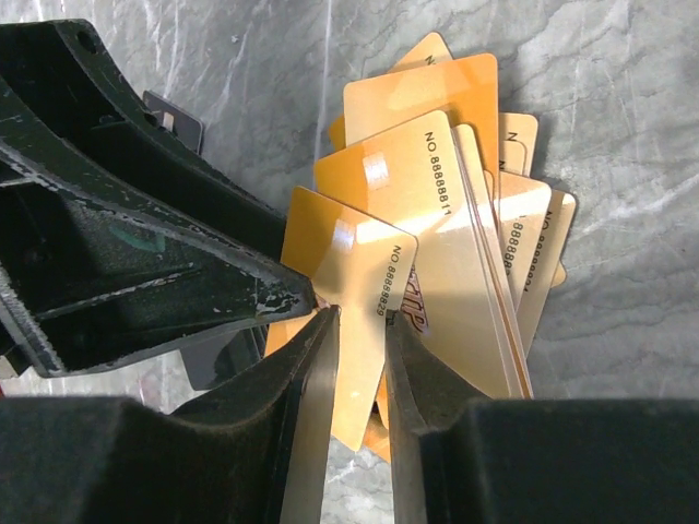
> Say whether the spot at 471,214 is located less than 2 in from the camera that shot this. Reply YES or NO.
NO
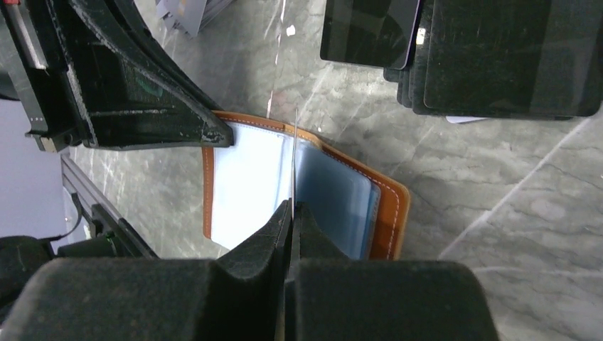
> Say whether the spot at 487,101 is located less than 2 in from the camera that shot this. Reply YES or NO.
NO
